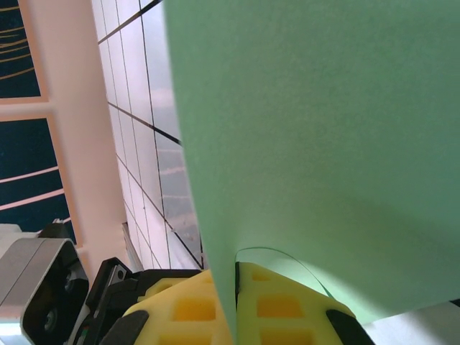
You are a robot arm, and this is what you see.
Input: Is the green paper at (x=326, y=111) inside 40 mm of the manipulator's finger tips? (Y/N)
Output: N.
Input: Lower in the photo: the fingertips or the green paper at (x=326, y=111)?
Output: The fingertips.
